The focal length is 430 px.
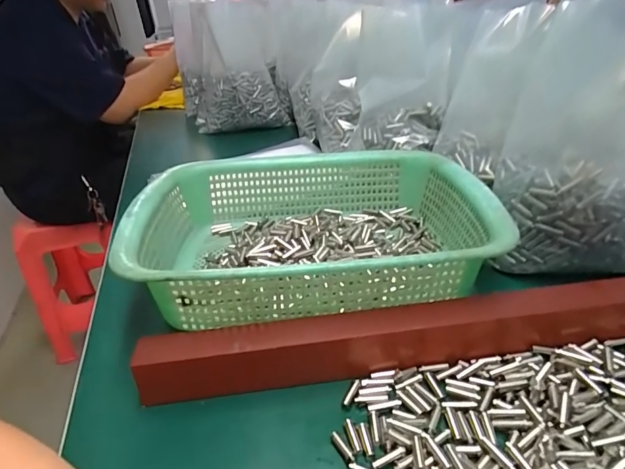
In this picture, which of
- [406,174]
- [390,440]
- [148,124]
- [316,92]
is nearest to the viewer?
[390,440]

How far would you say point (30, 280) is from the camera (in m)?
1.38

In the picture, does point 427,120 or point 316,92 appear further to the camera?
point 316,92

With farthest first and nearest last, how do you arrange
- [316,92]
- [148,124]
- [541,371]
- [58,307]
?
[58,307] → [148,124] → [316,92] → [541,371]

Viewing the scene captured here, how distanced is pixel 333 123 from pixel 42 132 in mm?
844

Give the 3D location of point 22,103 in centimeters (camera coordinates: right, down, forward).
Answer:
(-71.4, -32.2, 105.2)

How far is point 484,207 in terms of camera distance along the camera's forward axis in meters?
0.35

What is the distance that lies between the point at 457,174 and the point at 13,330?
162.1 centimetres

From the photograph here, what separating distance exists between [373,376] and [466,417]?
0.202ft

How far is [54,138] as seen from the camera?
3.578 feet

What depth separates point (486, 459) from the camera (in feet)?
0.77

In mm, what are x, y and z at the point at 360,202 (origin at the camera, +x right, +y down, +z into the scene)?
(54, -36, 482)

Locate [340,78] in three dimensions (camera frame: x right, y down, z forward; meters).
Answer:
(0.041, -0.227, 0.622)

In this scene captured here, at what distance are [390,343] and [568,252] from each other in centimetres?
17.3

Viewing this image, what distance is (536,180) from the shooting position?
1.107ft

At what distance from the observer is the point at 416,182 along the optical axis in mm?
461

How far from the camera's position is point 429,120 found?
50.3cm

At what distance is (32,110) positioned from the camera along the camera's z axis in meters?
1.06

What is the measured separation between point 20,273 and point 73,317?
0.21 m

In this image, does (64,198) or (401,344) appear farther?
(64,198)

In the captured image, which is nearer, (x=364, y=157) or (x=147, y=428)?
(x=147, y=428)

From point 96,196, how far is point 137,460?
1042 millimetres

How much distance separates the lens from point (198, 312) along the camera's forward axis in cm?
30.7
